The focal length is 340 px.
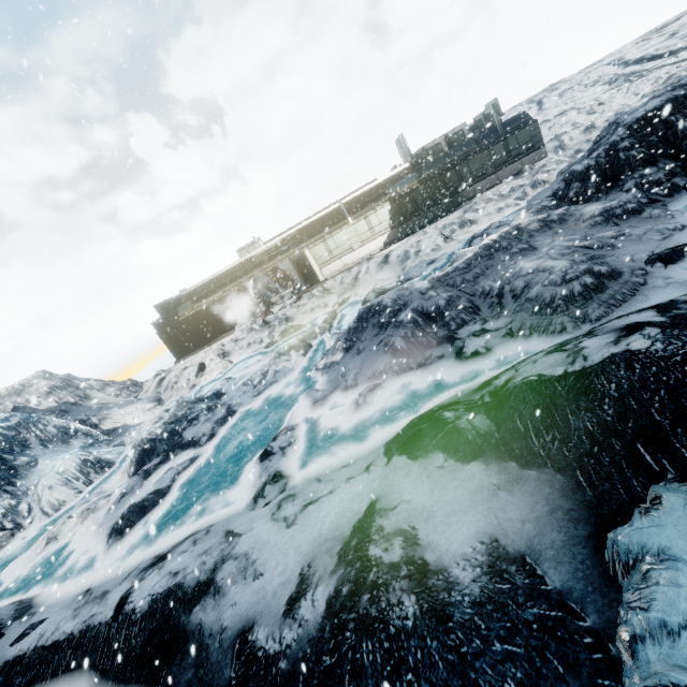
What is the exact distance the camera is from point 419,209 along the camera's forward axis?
998 inches

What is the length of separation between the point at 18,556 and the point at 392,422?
49.7ft

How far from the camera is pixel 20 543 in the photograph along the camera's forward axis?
535 inches

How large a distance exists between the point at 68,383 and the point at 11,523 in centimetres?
1152

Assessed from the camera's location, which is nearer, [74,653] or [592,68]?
[74,653]

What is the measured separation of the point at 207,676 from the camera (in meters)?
4.92

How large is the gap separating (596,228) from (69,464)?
23.1m

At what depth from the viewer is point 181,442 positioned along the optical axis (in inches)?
531

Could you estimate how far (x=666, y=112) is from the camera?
13.1 meters

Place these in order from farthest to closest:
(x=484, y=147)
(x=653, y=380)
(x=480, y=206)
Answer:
(x=484, y=147), (x=480, y=206), (x=653, y=380)

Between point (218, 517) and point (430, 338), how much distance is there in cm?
739

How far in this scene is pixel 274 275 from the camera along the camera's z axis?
33.9m

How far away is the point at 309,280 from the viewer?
27.1m

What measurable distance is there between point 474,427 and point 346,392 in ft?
17.7

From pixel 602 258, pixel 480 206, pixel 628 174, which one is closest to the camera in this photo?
pixel 602 258

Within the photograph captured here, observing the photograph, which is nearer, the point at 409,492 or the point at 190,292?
the point at 409,492

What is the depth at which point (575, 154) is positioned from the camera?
22719mm

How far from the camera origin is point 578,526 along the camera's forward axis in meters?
4.03

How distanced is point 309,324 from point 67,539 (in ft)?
47.7

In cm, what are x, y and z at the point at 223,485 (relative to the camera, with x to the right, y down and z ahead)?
(-349, 415, 1002)

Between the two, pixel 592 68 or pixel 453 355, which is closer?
pixel 453 355

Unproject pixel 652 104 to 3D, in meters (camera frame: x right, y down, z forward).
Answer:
(12.21, -9.45, 13.59)

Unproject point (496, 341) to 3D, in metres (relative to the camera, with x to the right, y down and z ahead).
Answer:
(3.97, -0.04, 8.91)
